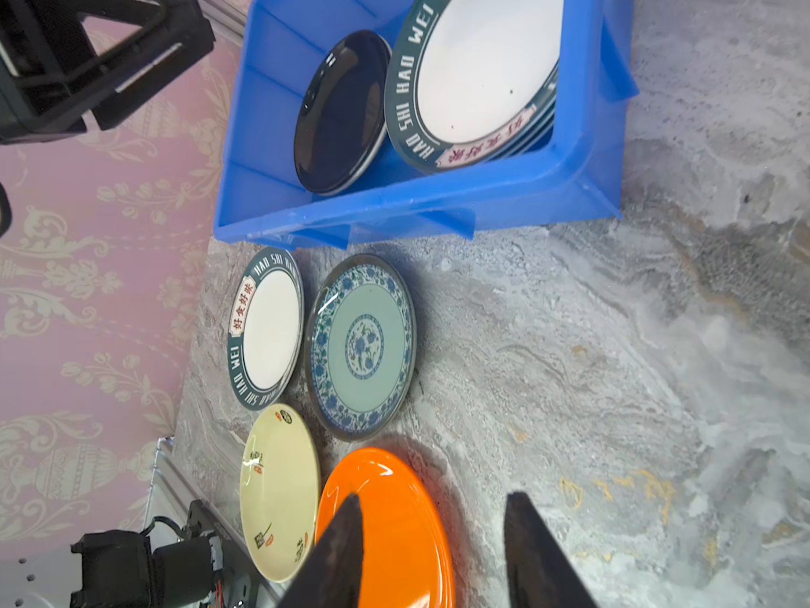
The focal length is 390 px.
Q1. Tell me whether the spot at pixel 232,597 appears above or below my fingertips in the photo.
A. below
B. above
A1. A

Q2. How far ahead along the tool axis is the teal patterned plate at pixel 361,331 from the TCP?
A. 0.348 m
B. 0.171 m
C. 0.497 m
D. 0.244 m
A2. D

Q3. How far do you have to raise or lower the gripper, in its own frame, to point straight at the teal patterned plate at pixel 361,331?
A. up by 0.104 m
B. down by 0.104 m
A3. B

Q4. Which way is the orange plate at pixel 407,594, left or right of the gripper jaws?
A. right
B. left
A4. B

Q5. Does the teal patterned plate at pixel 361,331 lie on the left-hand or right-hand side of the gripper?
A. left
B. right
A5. A

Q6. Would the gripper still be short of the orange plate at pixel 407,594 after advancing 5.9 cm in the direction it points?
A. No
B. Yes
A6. B

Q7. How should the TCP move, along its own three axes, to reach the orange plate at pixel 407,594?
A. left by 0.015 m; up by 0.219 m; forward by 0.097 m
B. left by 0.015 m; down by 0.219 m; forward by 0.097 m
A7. B

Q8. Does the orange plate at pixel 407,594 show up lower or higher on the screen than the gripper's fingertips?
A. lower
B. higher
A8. A

